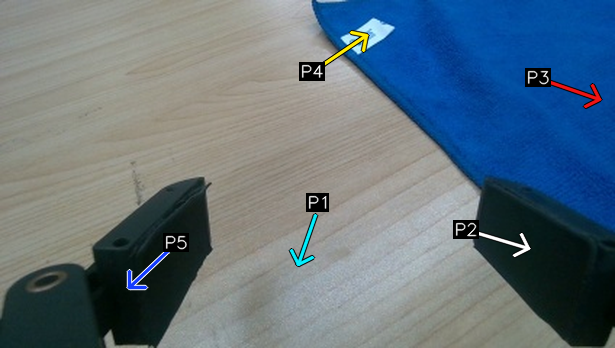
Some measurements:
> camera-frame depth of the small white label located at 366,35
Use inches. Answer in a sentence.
It's about 8.5 inches away.
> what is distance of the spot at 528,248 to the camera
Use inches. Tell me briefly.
Depth: 3.0 inches.
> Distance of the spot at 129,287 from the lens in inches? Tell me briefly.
Looks like 2.4 inches.
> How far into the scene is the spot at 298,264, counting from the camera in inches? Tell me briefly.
About 5.3 inches from the camera.
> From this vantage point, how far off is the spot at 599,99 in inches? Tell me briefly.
Around 6.8 inches.
